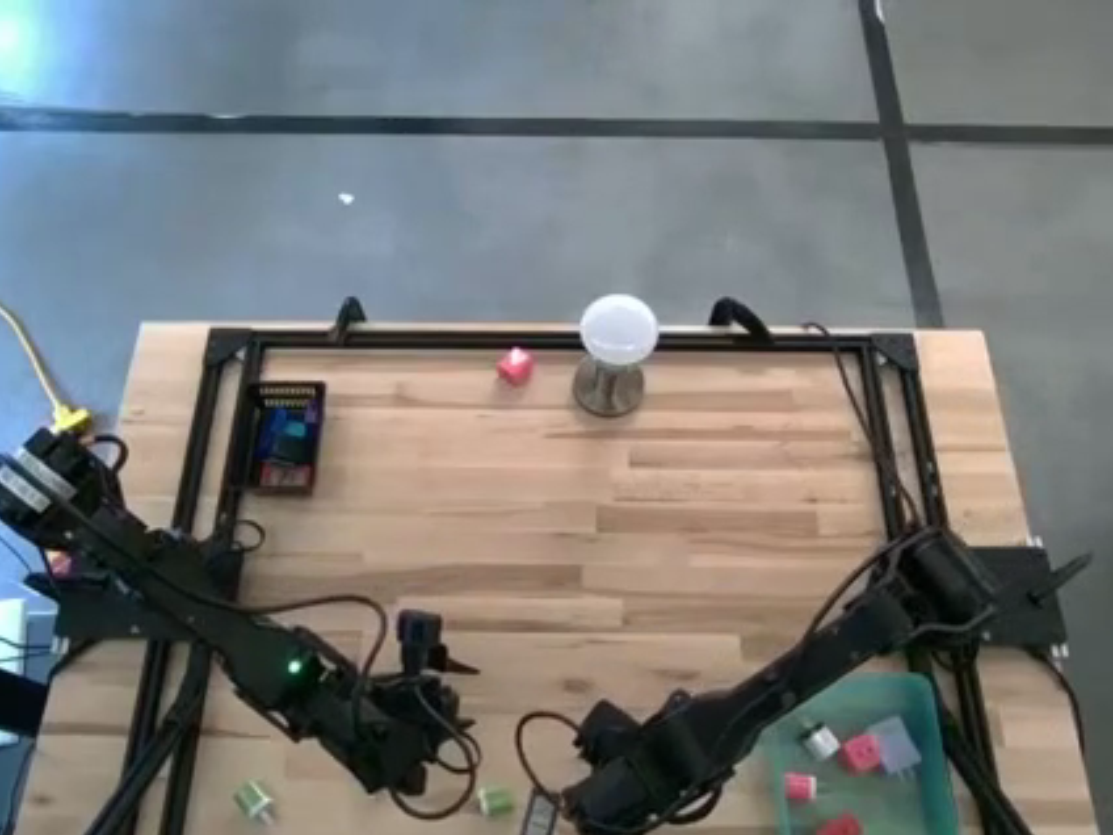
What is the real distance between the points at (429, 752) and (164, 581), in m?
0.322
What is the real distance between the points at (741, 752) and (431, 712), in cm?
28.5
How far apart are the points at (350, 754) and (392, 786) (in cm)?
15.6
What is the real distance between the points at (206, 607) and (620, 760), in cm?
38.4
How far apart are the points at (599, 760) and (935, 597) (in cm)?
35.1
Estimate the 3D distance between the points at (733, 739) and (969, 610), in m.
0.215
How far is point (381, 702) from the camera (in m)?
0.800
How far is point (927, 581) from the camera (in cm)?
68.5
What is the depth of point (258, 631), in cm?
71.8
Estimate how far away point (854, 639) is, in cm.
65.4
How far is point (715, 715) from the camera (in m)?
0.686
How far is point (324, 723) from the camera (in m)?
0.732
